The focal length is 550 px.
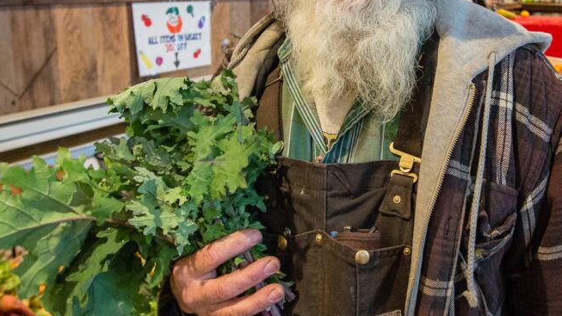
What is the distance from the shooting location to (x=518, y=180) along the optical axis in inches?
37.2

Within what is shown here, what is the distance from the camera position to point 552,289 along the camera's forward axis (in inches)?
38.1

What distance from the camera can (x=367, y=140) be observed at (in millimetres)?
1065

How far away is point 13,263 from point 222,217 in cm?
142

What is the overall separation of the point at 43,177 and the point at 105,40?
2.11 meters

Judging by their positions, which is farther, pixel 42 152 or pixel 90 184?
pixel 42 152

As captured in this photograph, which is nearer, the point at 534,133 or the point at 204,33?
the point at 534,133

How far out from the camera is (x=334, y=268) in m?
1.01

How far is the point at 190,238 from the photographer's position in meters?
0.97

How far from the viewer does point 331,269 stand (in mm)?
1014

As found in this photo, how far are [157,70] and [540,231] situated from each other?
8.33 ft

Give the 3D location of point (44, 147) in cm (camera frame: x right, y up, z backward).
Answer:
(-103, 7, -278)

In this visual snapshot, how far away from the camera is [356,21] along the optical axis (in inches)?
42.1

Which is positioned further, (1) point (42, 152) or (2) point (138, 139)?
(1) point (42, 152)

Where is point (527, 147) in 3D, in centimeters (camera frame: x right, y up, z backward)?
(44, 2, -92)

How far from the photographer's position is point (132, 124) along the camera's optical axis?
1.01 meters

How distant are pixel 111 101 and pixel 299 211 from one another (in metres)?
0.38

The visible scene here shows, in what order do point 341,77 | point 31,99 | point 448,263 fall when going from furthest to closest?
point 31,99 → point 341,77 → point 448,263

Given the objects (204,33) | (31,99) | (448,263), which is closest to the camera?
(448,263)

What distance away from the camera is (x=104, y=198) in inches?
36.3

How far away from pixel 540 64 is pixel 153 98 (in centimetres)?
69

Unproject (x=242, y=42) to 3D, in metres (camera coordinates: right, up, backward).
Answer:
(-0.08, 0.27, -1.28)

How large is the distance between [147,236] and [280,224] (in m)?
0.25
